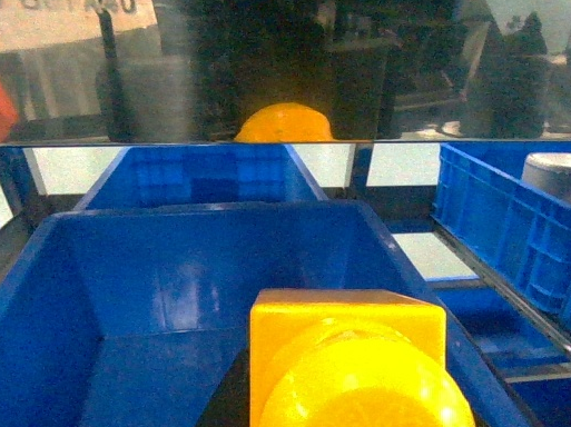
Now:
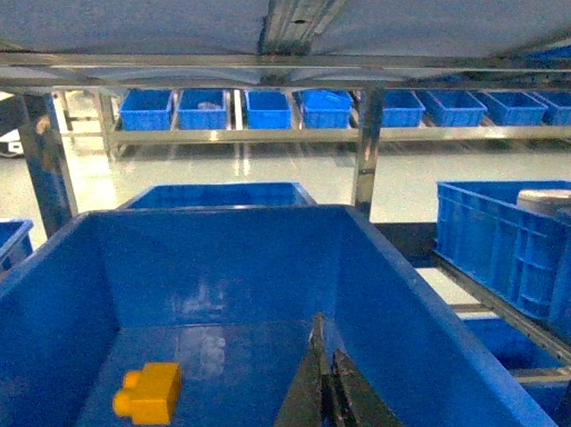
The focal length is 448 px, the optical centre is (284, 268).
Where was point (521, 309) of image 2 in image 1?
[530, 299]
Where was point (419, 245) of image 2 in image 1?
[416, 209]
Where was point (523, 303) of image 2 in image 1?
[533, 292]
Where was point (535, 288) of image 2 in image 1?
[548, 280]
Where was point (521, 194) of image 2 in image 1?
[529, 158]
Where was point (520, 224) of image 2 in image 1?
[537, 208]
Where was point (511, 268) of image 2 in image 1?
[522, 253]
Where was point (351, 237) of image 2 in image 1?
[363, 245]
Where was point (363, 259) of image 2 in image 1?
[380, 280]
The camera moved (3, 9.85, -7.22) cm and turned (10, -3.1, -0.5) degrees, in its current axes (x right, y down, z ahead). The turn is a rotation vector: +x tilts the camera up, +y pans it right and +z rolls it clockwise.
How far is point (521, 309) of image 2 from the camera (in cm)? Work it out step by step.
Match in image 1: (530, 299)
Lens distortion: small
Without the rotation = (530, 299) rotated by (-10, 3.1, 0.5) degrees = (570, 384)
Disparity in y = 384 − 309 = 75 px
Pixels from centre = 384 − 268 = 116 px
Depth = (focal length × move down − pixels from centre × move ahead) ÷ disparity = (448 × 9.85 − 116 × (-7.22)) ÷ 75 = (4412.8 − (-837.52)) ÷ 75 = 5250.32 ÷ 75 = 70.0 cm
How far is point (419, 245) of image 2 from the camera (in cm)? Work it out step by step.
Match in image 1: (416, 209)
Lens distortion: small
Without the rotation = (416, 209) rotated by (-10, 3.1, 0.5) degrees = (442, 288)
Disparity in y = 288 − 245 = 43 px
Pixels from centre = 288 − 268 = 20 px
Depth = (focal length × move down − pixels from centre × move ahead) ÷ disparity = (448 × 9.85 − 20 × (-7.22)) ÷ 43 = (4412.8 − (-144.4)) ÷ 43 = 4557.2 ÷ 43 = 106.0 cm
